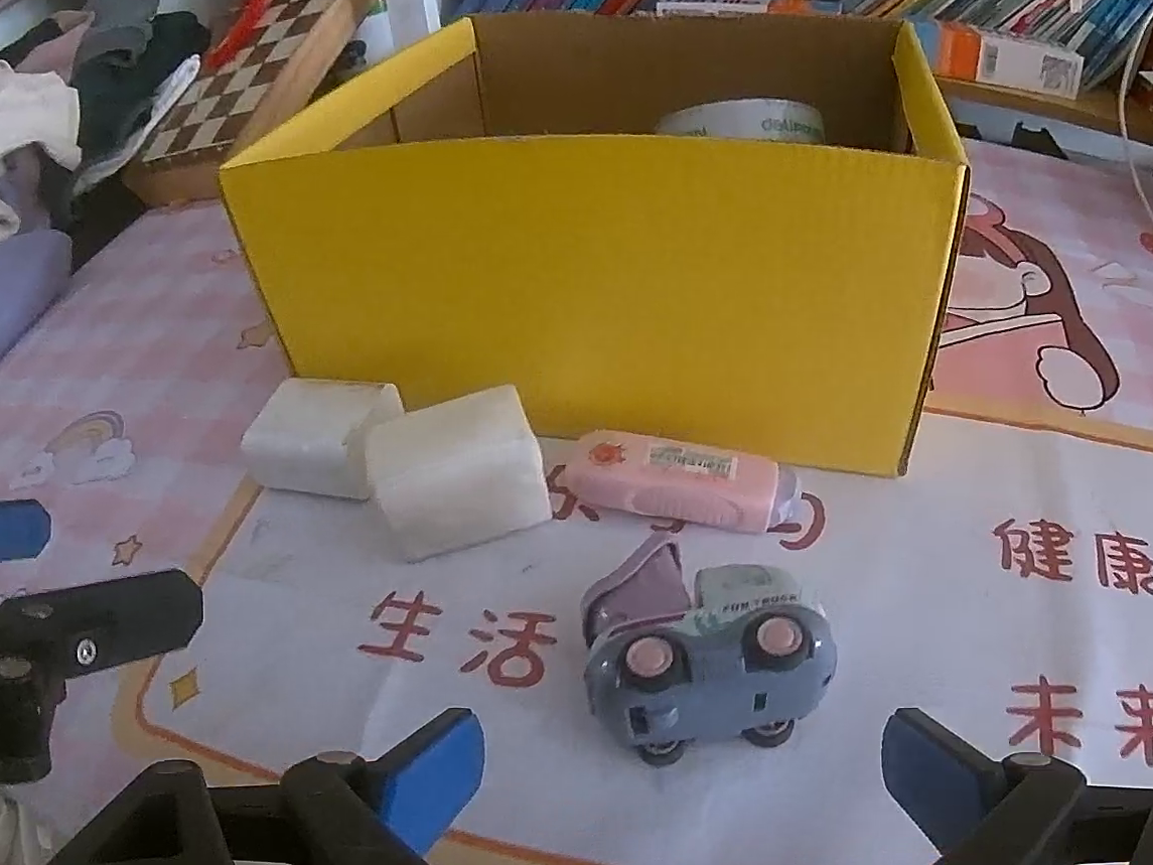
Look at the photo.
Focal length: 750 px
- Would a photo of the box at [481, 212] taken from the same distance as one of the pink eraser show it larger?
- Yes.
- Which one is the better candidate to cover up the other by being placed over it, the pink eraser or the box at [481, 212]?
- The box.
